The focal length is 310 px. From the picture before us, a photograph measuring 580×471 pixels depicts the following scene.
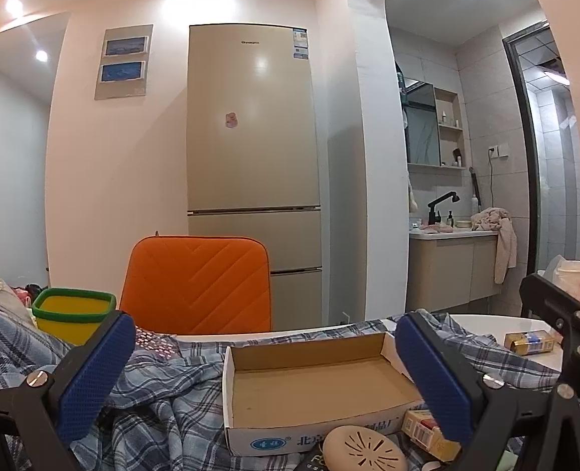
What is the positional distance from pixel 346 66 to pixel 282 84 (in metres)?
0.499

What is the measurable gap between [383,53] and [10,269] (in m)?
3.561

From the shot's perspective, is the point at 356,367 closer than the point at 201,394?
No

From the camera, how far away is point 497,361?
33.0 cm

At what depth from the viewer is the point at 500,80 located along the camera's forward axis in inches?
64.24

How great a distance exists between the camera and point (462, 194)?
204.7 centimetres

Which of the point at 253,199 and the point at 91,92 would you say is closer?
the point at 253,199

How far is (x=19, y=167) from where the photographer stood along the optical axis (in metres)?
2.182

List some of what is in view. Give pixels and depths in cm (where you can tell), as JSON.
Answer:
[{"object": "orange chair", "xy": [197, 285], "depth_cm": 64.1}, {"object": "beige round freshener", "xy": [365, 458], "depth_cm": 20.3}, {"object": "yellow bin", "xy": [74, 313]}, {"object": "blue plaid shirt", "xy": [164, 411], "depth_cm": 26.6}]

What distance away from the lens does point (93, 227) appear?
1.475 m

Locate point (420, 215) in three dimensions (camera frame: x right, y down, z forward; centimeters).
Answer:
(89.0, -12.5, 196.0)

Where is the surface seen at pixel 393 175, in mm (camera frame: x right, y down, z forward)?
(501, -285, 1413)

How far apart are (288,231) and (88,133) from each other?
1.293 meters

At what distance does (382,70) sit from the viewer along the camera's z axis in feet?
4.486

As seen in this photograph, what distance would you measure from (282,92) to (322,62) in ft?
2.589

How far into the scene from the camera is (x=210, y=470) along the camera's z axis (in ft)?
0.713

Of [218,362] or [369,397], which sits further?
[218,362]

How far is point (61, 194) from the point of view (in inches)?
55.45
